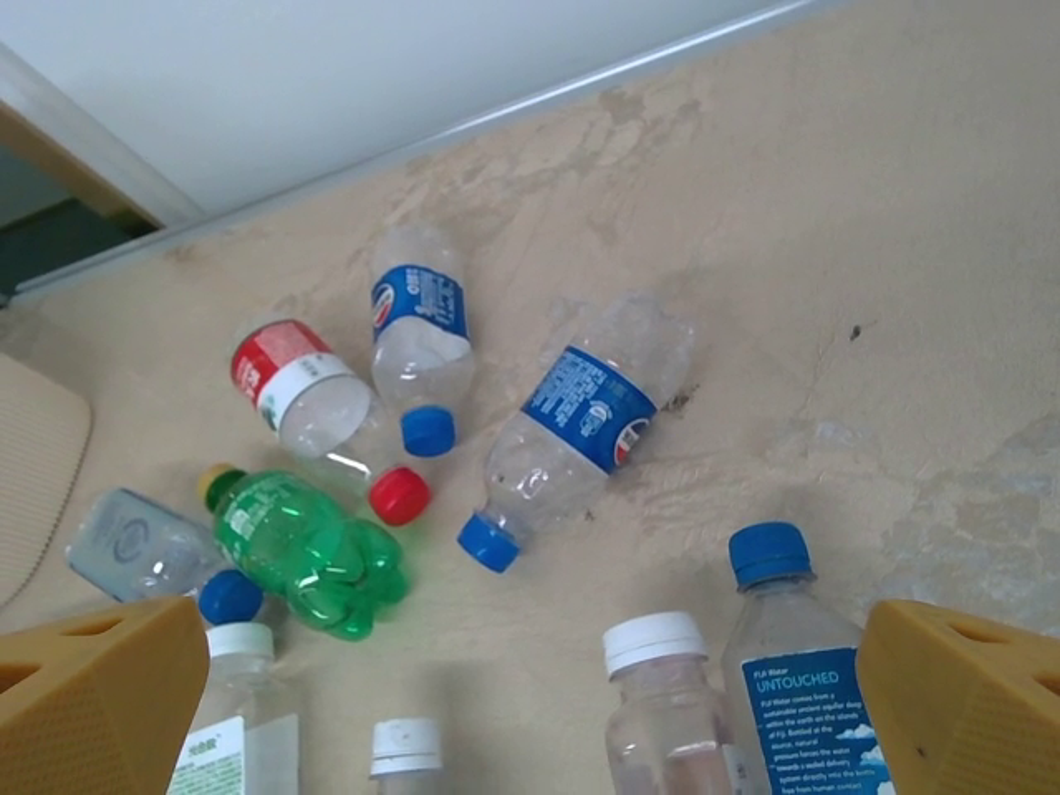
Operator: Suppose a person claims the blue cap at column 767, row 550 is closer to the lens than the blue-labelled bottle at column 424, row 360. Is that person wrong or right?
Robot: right
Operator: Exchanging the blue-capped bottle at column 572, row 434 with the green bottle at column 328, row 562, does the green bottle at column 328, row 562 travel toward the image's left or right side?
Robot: right
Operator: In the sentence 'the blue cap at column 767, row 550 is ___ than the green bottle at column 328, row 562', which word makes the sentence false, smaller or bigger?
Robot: bigger
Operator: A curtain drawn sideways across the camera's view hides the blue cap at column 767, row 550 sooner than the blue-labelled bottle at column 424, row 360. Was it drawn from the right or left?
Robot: right
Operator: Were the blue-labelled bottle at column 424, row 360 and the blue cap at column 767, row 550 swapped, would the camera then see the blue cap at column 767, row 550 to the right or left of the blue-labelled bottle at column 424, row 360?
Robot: left
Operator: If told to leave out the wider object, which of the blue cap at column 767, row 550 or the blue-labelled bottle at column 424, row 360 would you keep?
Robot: the blue cap
